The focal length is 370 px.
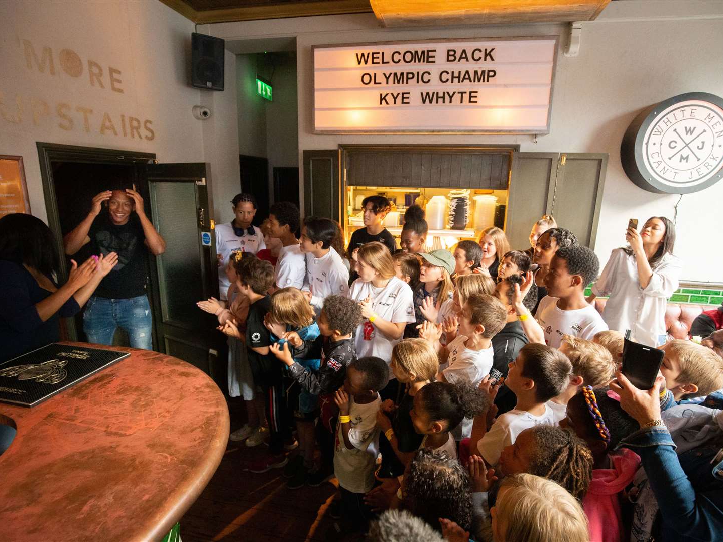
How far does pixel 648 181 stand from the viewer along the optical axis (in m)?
3.93

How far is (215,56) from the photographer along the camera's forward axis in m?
4.46

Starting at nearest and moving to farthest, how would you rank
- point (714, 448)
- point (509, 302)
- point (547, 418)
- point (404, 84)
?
point (714, 448) < point (547, 418) < point (509, 302) < point (404, 84)

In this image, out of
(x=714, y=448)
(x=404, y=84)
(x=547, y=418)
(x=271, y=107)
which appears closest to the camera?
(x=714, y=448)

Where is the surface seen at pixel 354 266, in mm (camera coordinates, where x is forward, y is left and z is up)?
(3469, 59, 44)

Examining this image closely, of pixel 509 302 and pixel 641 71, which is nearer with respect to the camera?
pixel 509 302

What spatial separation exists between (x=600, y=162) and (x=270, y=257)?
382cm

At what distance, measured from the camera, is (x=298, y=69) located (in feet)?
15.7

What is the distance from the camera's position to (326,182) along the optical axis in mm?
4870

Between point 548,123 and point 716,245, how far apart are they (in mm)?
2410

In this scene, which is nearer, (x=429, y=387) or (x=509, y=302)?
(x=429, y=387)

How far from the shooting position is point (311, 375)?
221 centimetres

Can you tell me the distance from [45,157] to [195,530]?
9.33 ft

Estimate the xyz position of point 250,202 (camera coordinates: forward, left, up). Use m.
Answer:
(3.72, 1.10, 0.68)

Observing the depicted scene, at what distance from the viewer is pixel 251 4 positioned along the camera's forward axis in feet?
14.8

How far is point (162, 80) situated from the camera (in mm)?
4073

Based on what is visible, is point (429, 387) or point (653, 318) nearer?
point (429, 387)

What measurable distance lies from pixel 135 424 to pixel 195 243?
2.34 meters

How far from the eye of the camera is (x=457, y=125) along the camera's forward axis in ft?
14.3

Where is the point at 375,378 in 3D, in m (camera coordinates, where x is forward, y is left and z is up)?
(1.94, -0.08, -0.56)

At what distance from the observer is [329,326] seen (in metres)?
2.22

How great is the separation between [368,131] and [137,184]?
2614 millimetres

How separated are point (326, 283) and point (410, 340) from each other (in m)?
1.28
